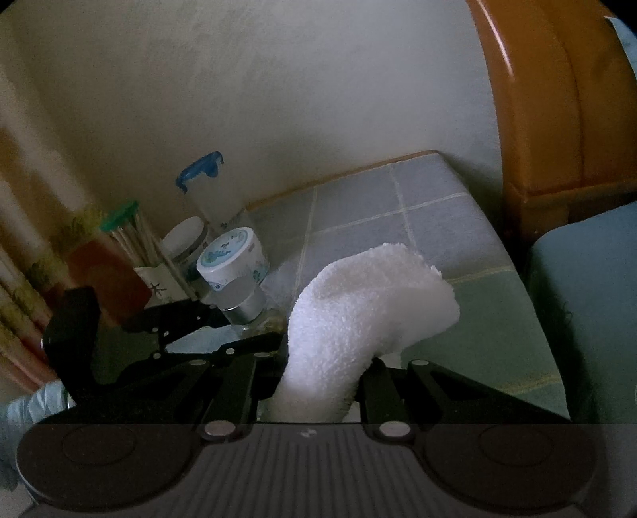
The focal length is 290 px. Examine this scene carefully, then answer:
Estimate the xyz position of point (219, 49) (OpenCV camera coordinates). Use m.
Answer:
(-0.165, -0.421, 0.417)

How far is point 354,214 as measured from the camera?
425 millimetres

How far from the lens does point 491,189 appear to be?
518mm

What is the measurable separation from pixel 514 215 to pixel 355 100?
33.8cm

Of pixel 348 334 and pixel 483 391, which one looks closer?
pixel 483 391

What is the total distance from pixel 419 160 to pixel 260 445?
1.723 feet

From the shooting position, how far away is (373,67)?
42.1 cm

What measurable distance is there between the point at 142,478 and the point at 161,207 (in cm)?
72.5

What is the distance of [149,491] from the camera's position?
3.4 cm

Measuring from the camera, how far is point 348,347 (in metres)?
0.089

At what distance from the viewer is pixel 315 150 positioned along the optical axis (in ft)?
1.754

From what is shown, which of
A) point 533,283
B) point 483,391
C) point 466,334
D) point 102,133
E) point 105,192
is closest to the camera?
point 483,391

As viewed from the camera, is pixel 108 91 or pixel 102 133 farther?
pixel 102 133

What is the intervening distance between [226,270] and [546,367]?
361mm

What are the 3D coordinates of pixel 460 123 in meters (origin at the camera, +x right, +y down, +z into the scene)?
(0.282, -0.286, 0.453)

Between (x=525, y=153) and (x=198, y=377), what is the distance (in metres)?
0.442

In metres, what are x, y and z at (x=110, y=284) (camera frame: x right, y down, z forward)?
(-0.422, 0.015, 0.537)

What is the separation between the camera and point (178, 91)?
47.1 cm

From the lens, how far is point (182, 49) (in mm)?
412

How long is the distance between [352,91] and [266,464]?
0.554 meters

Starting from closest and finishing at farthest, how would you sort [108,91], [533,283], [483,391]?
[483,391] → [533,283] → [108,91]

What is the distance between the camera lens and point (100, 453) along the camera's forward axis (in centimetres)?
4.0

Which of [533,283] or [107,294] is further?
[107,294]
